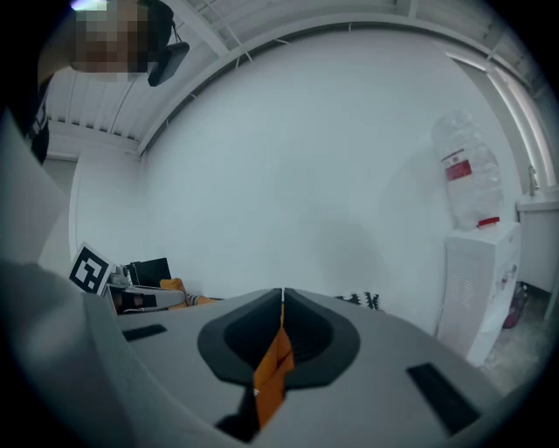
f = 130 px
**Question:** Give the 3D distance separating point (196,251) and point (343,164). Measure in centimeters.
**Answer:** 119.5

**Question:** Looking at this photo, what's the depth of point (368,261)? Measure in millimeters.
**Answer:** 547

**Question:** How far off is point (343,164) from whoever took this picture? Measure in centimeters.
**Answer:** 58.0

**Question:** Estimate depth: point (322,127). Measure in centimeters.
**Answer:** 60.6

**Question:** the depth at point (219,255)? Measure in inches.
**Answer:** 34.2

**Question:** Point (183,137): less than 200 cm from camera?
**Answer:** Yes.

